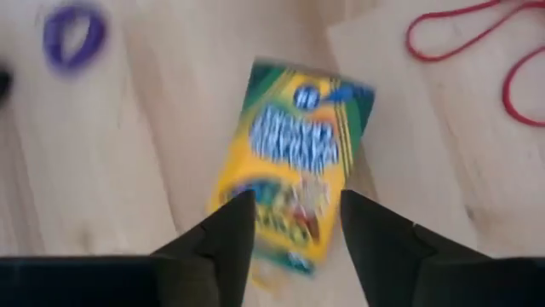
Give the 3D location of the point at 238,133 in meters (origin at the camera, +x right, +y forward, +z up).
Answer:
(-0.021, 0.159, 0.013)

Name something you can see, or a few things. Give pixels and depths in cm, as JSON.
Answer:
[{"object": "crayon box", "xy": [293, 162], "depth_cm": 15.1}, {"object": "table", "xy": [111, 170], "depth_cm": 20.5}]

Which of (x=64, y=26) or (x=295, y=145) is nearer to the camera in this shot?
(x=295, y=145)

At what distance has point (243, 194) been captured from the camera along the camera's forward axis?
0.324 feet

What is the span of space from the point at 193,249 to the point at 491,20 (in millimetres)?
201

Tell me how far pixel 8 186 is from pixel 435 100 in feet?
1.063

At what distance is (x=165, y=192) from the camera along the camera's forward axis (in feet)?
0.645

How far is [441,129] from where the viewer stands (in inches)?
6.45

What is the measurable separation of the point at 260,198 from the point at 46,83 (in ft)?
0.660

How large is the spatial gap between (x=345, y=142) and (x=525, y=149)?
0.350ft

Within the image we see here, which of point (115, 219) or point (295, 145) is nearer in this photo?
point (295, 145)

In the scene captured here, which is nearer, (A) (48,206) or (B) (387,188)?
(B) (387,188)

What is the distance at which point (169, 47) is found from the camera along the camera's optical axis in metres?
0.197

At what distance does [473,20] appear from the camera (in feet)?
0.527

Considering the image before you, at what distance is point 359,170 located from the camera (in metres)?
0.172

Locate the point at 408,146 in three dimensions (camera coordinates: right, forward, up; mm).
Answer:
(81, 167, 6)

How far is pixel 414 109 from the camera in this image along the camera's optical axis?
0.547 ft

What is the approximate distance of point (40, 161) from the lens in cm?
21.7
